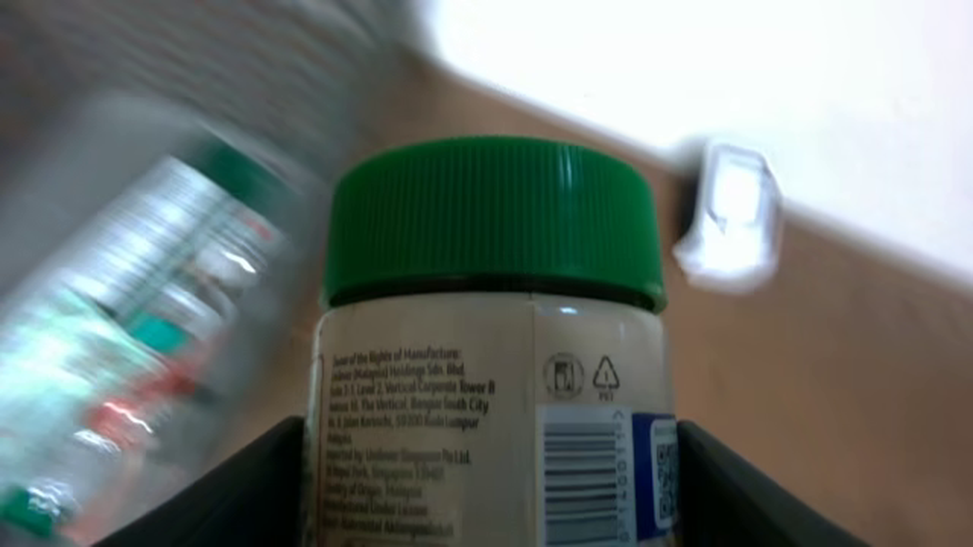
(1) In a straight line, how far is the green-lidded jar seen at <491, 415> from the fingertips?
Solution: Approximately 3.1 cm.
